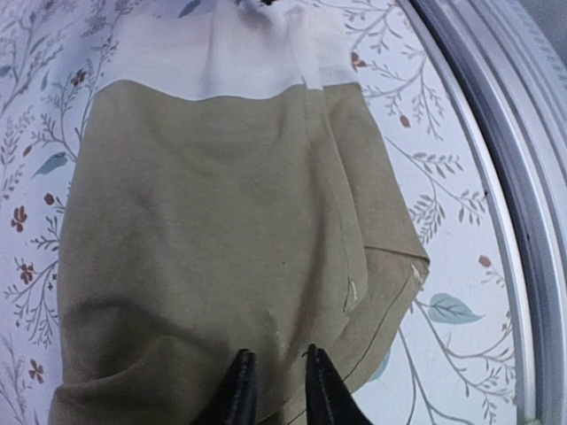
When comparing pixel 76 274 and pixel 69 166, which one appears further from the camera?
pixel 69 166

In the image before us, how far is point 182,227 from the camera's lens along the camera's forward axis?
4.95 inches

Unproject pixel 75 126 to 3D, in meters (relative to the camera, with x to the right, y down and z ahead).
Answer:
(-0.129, -0.052, 0.156)

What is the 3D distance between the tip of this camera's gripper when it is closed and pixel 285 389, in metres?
0.029

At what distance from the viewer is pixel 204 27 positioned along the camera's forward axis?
17.4 cm

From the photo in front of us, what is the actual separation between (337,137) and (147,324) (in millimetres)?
124

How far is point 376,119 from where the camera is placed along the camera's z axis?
0.153 m

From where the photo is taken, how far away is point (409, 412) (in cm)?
11.3

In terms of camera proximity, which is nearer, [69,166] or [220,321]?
[220,321]

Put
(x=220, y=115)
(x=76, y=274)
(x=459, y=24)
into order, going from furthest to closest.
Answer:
(x=459, y=24) → (x=220, y=115) → (x=76, y=274)

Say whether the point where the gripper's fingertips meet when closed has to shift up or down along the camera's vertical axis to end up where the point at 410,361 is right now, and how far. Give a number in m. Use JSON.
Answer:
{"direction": "down", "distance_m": 0.020}

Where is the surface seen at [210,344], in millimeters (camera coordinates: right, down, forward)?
(-29, 57, 115)

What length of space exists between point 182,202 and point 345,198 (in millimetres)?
73

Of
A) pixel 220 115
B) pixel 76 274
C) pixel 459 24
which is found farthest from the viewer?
pixel 459 24

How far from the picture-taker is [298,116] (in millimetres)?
150

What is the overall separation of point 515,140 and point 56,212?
0.285 meters

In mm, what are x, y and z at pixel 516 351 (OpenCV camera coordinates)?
(130, 78, 118)

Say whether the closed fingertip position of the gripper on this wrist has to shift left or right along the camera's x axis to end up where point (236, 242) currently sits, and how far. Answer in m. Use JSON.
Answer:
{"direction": "left", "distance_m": 0.020}

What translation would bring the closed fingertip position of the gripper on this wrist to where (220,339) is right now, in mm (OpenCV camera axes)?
(-26, 3, 22)

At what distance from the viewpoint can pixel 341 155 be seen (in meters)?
0.144

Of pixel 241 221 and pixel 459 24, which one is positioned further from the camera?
pixel 459 24

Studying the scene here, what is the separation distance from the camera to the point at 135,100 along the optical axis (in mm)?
143

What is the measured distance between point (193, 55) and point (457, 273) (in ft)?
0.628

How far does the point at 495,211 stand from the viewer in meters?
0.145

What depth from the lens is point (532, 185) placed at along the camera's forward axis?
0.472 ft

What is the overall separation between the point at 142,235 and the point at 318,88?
0.386 feet

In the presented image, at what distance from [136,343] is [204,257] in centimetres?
4.8
